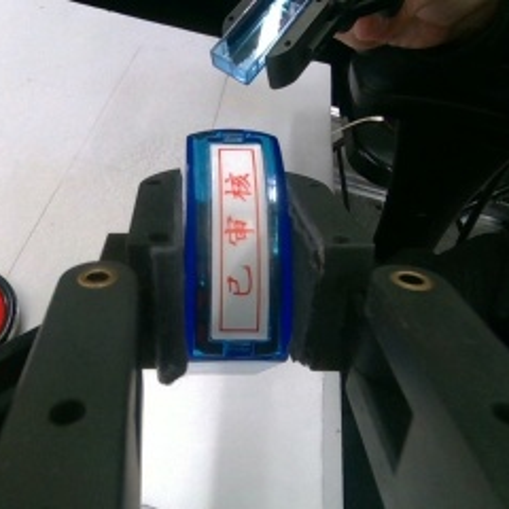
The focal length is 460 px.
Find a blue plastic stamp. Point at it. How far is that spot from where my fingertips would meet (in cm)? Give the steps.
Where the fingertips would meet: pixel (217, 234), depth: about 10.8 cm
Blue plastic stamp: pixel (236, 189), depth: about 10.3 cm
Ahead = object depth - fingertip depth = 10.3 - 10.8 = -0.5 cm
Right of the fingertips: about 0.4 cm
Down from the fingertips: about -1.0 cm
Distance = sqrt(ahead^2 + right^2 + down^2) = sqrt((-0.5)^2 + 0.4^2 + (-1.0)^2) = 1.2 cm
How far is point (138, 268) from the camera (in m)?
0.088
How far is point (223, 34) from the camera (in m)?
0.213
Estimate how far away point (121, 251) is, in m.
0.096
